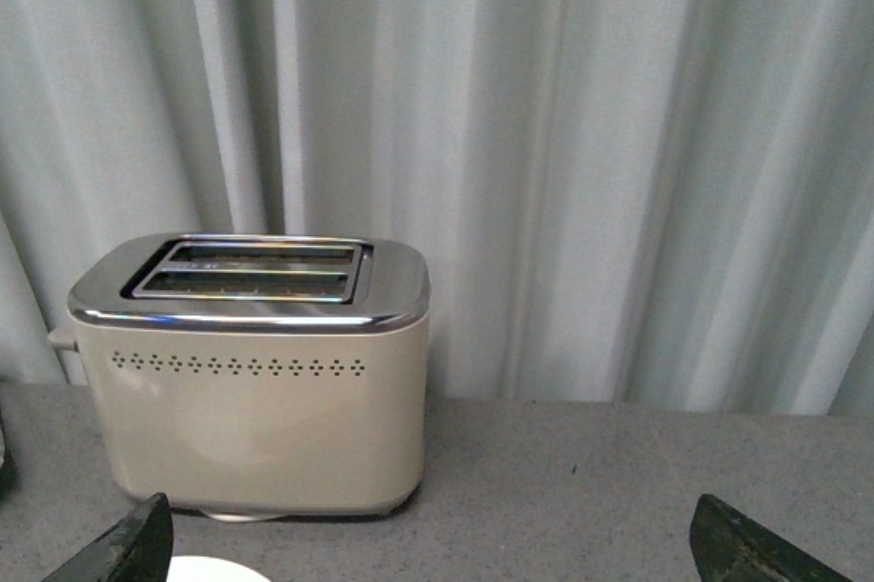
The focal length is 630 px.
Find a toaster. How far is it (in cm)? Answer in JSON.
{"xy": [256, 362], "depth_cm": 41.0}
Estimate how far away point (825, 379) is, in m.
0.607
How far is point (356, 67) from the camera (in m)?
0.532
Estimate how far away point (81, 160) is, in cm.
54.5
